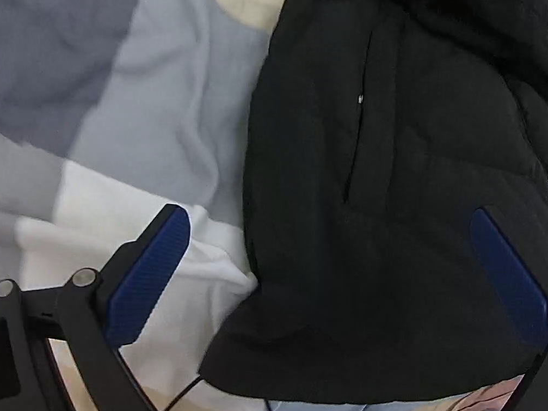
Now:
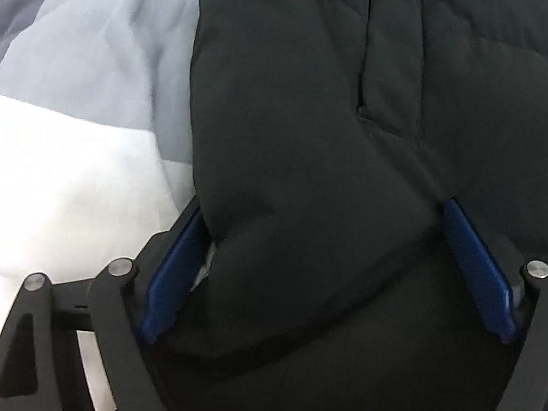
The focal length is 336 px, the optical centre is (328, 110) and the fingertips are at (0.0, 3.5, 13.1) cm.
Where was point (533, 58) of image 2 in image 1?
[468, 169]
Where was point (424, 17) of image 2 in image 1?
[396, 135]
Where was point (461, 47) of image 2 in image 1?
[417, 163]
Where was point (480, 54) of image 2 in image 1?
[430, 168]
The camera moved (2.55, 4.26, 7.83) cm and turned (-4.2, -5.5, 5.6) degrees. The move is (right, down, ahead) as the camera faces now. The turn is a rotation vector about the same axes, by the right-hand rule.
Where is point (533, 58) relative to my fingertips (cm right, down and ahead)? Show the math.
In image 1: (468, 169)
Lens distortion: too large to triangulate
Estimated depth ≈ 15.0 cm
Right of the camera ≈ 10.7 cm
Down from the camera ≈ -2.7 cm
From the fingertips = (right, down, depth) - fingertips = (10.7, -2.7, 15.0) - (0.0, 3.5, 13.1) = (10.7, -6.2, 1.9) cm
Would closing now pinch that exact spot? no
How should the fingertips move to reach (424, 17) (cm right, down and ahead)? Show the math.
In image 1: (396, 135)
Lens distortion: too large to triangulate
Estimated depth ≈ 14.7 cm
Right of the camera ≈ 4.5 cm
Down from the camera ≈ -4.3 cm
From the fingertips = (right, down, depth) - fingertips = (4.5, -4.3, 14.7) - (0.0, 3.5, 13.1) = (4.5, -7.8, 1.6) cm
Would closing now pinch that exact spot? no
